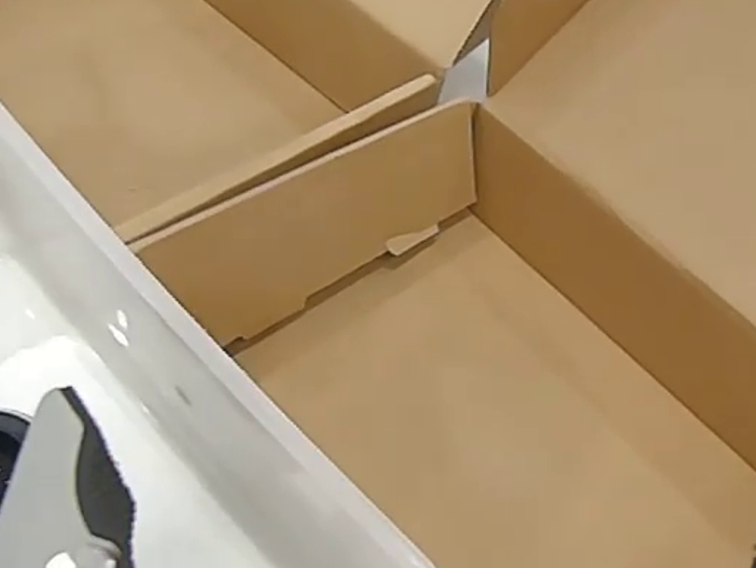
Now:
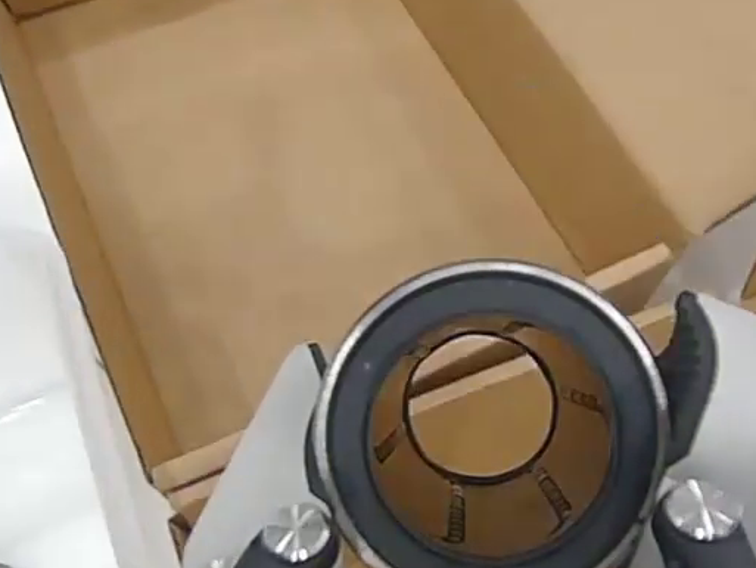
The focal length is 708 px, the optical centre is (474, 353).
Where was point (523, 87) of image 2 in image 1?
[299, 9]
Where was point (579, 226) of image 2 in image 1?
[364, 96]
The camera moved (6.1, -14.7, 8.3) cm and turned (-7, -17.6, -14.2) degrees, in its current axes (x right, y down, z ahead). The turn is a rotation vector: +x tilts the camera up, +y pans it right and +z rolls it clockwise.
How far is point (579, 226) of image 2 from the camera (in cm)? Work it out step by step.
Same point in image 1: (364, 96)
Lens distortion: small
With the camera's turn undone = (364, 96) rotated by (7, 17.6, 14.2) degrees = (664, -4)
Parallax in y = -4 − 226 = -230 px
Pixels from centre = -4 − 353 = -357 px
Depth = (focal length × move down − pixels from centre × move ahead) / parallax = (708 × (-14.7) − (-357) × 8.3) / (-230) = (-10407.6 − (-2963.1)) / (-230) = -7444.5 / (-230) = 32.4 cm
